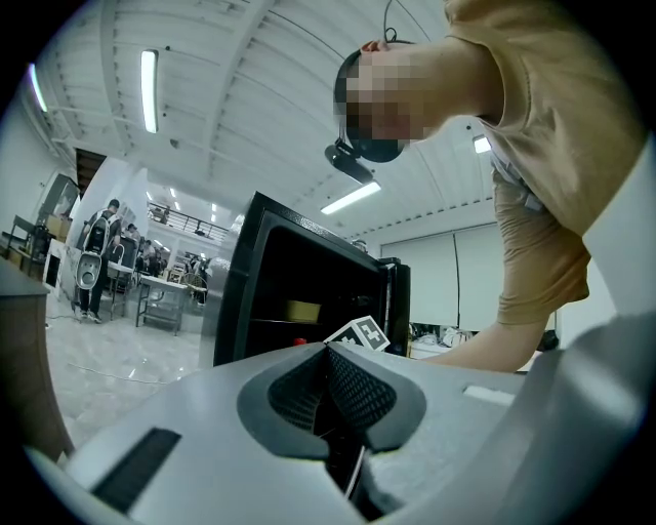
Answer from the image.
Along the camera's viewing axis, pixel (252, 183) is 262 centimeters out.
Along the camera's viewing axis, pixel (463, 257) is 248 centimeters out.
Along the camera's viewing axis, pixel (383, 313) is 38 centimeters out.
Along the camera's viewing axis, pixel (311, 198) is 295 centimeters out.
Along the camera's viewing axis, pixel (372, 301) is 40 centimeters out.
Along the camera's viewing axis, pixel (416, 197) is 250 centimeters out.
